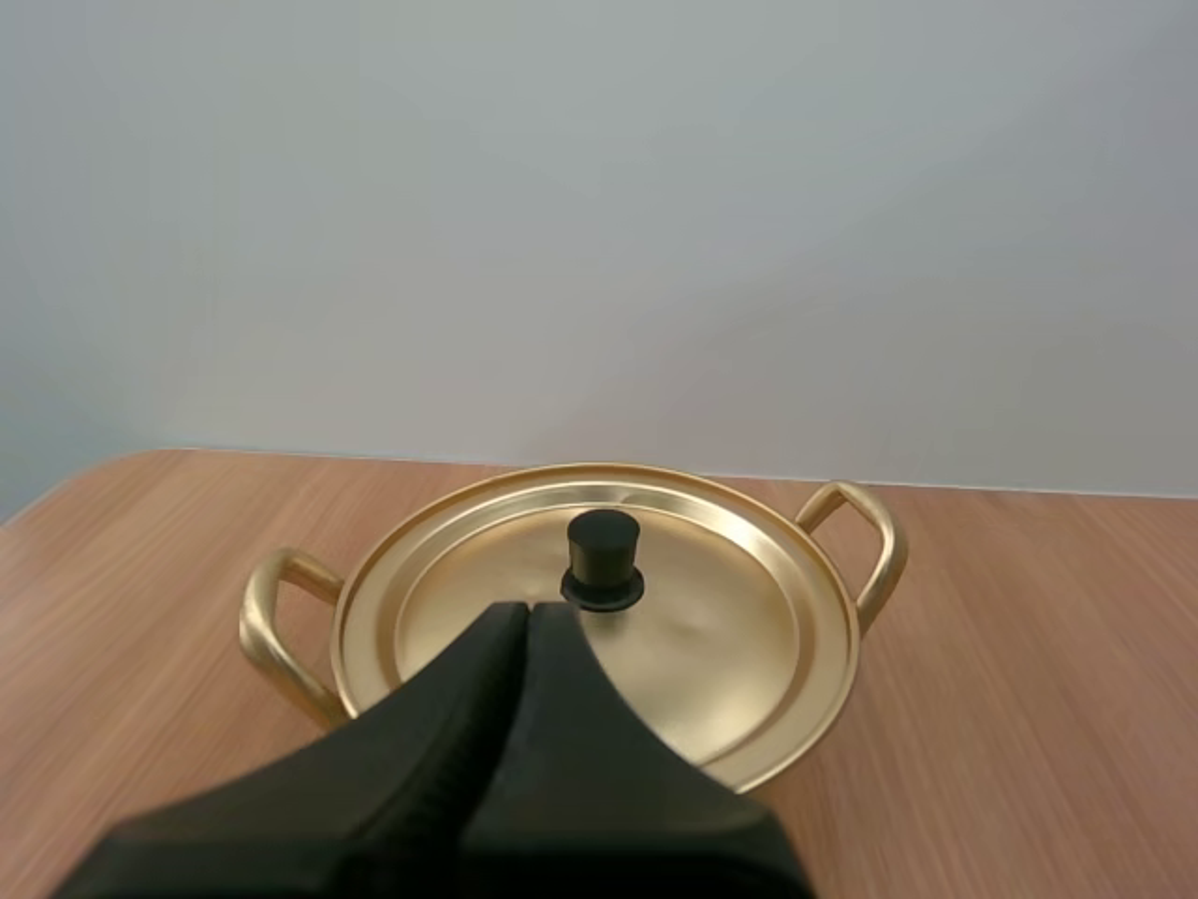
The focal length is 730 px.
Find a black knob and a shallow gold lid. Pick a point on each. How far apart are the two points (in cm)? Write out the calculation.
Black knob: pixel (603, 559), depth ~ 22.4 cm
Shallow gold lid: pixel (749, 628), depth ~ 23.4 cm
Gap in the image plane ~ 5.2 cm
Depth gap = 23.4 - 22.4 = 1.0 cm
Total distance = sqrt(gap in the image plane**2 + depth gap**2) = sqrt(5.2**2 + 1.0**2) = 5.3 cm
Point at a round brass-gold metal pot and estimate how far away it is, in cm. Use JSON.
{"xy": [416, 609], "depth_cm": 24.2}
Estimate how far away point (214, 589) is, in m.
0.352
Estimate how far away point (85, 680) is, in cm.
30.0
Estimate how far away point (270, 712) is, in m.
0.286
